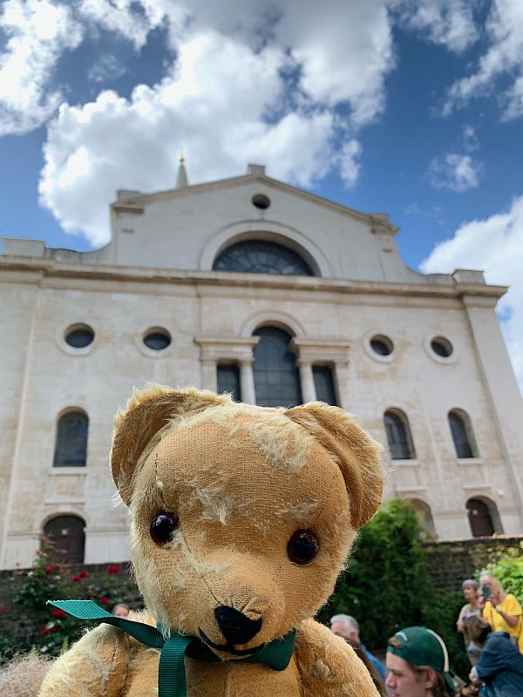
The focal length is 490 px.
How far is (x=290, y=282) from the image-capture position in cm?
1634

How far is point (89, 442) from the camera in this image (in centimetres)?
1345

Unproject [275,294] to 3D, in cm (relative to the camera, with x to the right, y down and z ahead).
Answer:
(48, -178, 1639)

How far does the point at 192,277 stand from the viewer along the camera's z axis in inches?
620

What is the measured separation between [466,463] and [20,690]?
49.1ft

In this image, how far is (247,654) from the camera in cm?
161

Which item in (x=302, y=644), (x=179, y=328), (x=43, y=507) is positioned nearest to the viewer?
(x=302, y=644)

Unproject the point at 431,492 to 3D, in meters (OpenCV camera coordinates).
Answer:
(5.09, 4.33, 14.80)

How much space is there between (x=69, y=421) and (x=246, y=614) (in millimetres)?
13558

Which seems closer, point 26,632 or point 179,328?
point 26,632

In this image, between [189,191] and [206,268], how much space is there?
349 cm

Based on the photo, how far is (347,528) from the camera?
1.98 meters

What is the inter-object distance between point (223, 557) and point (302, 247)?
17.1m

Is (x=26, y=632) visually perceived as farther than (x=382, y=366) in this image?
No

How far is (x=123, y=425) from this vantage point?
2.12 meters

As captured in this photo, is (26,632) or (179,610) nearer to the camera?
(179,610)

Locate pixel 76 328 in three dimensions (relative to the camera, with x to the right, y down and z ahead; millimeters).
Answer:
(-5614, -621, 14938)

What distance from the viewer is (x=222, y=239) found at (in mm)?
17344

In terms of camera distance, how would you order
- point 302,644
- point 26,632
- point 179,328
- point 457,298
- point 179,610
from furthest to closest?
1. point 457,298
2. point 179,328
3. point 26,632
4. point 302,644
5. point 179,610

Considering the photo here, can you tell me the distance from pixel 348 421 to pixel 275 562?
654mm

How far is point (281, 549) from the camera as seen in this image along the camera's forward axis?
5.87ft

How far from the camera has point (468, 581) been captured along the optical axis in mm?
7340

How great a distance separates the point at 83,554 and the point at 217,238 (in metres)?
10.7
